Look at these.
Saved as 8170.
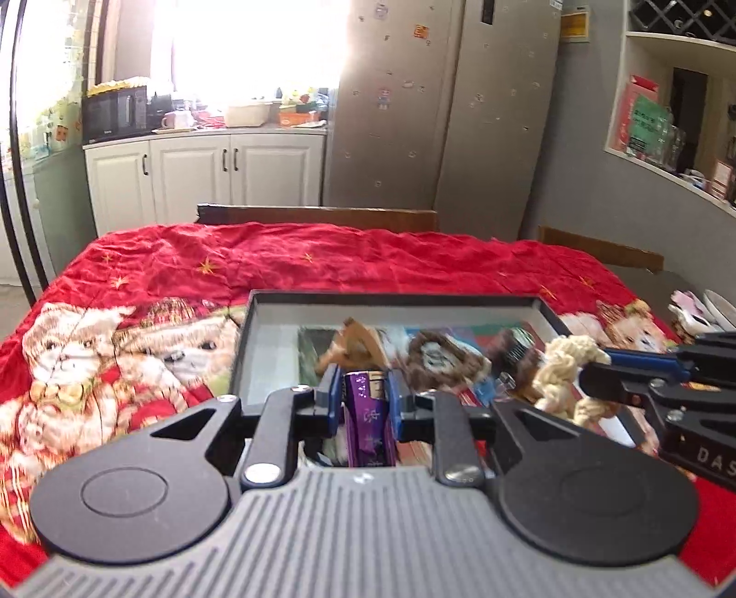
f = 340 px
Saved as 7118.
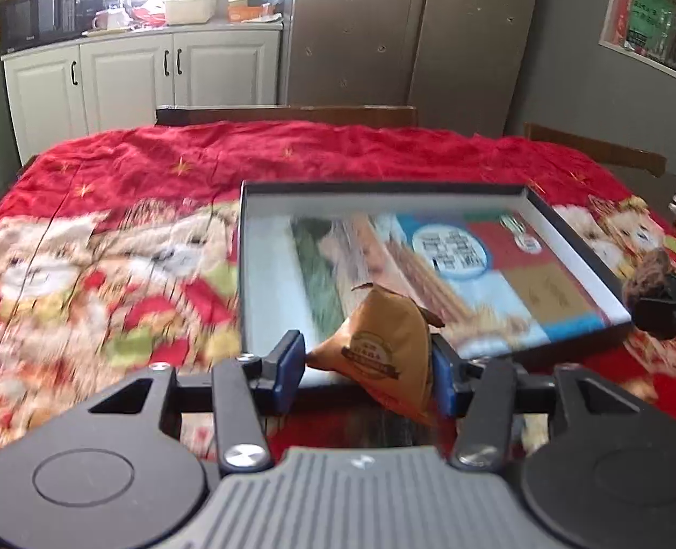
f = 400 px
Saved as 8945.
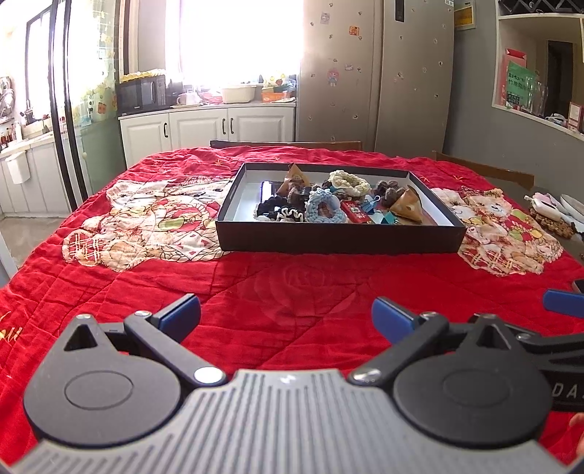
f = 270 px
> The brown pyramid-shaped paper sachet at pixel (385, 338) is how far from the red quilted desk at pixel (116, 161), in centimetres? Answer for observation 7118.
The distance is about 45.1 centimetres.
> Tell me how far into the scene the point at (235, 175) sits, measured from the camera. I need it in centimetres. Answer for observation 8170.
152.6 centimetres or so.
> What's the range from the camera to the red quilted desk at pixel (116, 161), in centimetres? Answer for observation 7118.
Maybe 43.2 centimetres.
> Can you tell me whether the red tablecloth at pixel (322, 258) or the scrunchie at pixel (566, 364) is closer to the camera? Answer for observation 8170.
It's the scrunchie.
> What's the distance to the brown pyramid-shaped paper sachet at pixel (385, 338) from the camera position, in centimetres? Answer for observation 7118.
It's roughly 13.0 centimetres from the lens.
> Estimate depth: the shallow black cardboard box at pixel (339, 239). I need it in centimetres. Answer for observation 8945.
Roughly 30.7 centimetres.
